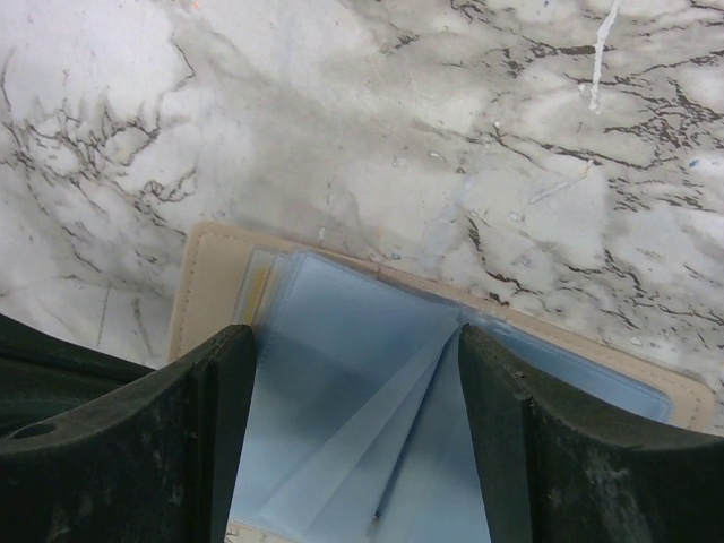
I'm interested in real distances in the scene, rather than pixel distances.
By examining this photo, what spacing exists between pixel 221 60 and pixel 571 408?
16.4 cm

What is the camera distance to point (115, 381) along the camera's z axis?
0.14m

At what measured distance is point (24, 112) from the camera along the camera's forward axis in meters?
0.22

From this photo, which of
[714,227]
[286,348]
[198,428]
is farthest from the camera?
[286,348]

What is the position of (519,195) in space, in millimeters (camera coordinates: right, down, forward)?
(47, -23, 144)

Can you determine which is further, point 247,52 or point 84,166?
point 84,166

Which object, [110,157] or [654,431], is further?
[110,157]

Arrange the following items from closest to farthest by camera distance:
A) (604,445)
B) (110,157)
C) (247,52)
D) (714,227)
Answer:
(604,445), (714,227), (247,52), (110,157)

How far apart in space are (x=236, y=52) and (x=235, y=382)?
0.12m

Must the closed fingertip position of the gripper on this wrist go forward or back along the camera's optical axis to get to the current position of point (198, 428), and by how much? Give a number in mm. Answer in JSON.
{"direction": "back", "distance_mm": 48}

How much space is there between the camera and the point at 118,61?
0.20m

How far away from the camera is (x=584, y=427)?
0.07m

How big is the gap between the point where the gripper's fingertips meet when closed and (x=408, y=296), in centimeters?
2.1

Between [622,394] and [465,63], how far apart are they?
107 mm

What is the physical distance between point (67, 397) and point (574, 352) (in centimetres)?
14.1

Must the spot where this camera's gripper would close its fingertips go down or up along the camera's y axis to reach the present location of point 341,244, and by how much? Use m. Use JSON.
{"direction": "up", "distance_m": 0.029}

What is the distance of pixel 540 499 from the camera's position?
0.249 feet

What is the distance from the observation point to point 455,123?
5.86 inches

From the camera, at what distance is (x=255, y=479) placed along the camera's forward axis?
0.541 ft

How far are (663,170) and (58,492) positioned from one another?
0.15 metres

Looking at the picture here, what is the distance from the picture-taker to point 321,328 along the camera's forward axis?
15.2 centimetres

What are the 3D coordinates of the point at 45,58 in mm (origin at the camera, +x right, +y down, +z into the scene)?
(-137, -92, 214)

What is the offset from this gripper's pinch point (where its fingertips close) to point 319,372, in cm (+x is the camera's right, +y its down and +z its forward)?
(-1.1, 1.2, 0.6)

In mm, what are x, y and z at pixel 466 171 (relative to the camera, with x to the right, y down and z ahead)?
(32, -31, 149)

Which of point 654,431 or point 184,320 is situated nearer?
point 654,431

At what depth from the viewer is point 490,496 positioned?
0.11 meters

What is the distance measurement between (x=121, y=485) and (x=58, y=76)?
205 millimetres
